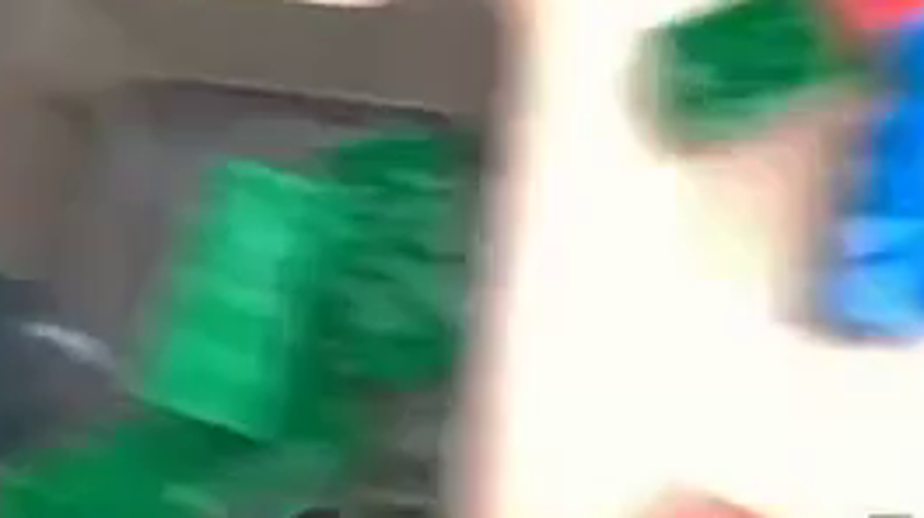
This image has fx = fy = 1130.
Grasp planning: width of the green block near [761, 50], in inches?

1.3

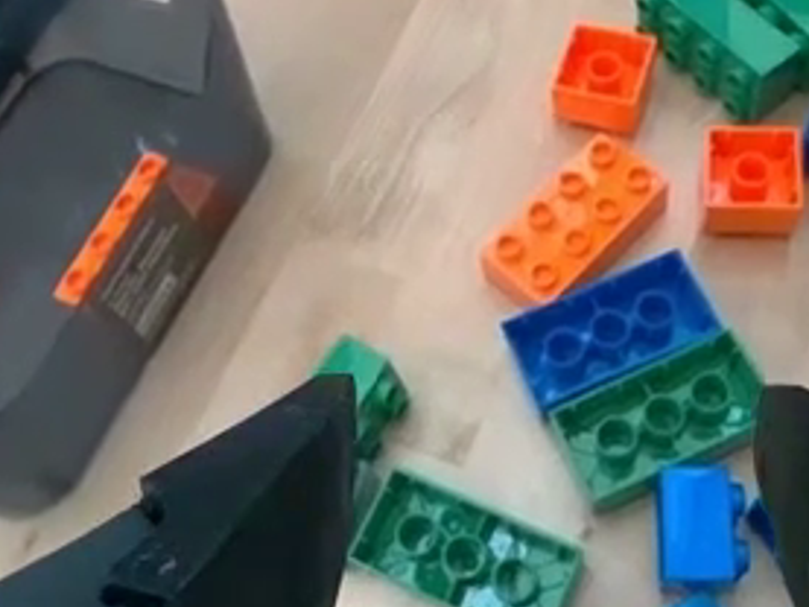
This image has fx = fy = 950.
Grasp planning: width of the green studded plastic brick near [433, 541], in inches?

1.2

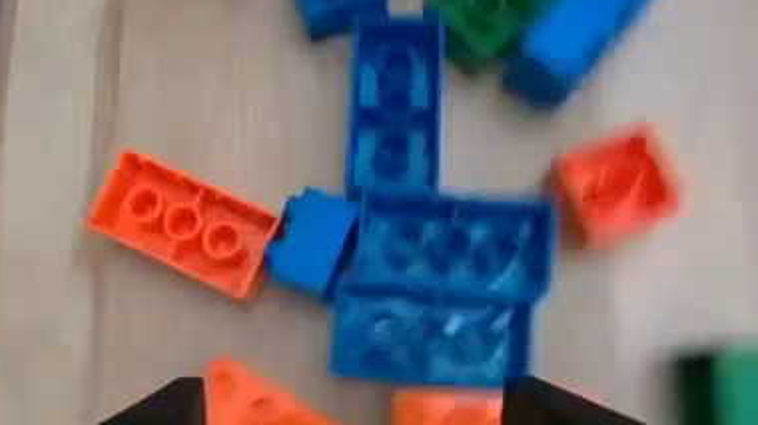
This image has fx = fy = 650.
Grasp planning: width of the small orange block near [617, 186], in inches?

1.4

